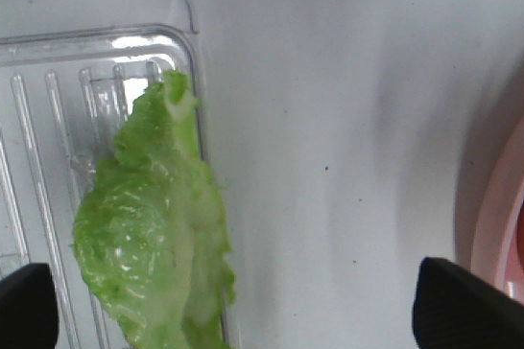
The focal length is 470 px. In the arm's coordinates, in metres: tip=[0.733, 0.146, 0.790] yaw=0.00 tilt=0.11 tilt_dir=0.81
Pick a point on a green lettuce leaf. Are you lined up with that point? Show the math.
Green lettuce leaf: pixel (153, 245)
Where the gripper would land: (222, 219)
Offset right in the image ≈ -0.023 m
Offset up in the image ≈ -0.005 m
Image right, in the arm's axes = (cos(yaw), sin(yaw)) = (cos(0.00), sin(0.00)) = (1.000, 0.000)
Image up, in the arm's axes = (-sin(yaw), cos(yaw)) = (0.000, 1.000)
Move = offset right * image right + offset up * image up = -0.023 * (1.000, 0.000) + (-0.005) * (0.000, 1.000) = (-0.023, -0.005) m
New position = tip + move = (0.733, 0.146) + (-0.023, -0.005) = (0.710, 0.141) m
Distance to move = sqrt((-0.023)^2 + (-0.005)^2) = 0.024 m
Lined up (within 0.02 m)? 0.024 >= 0.02, so no
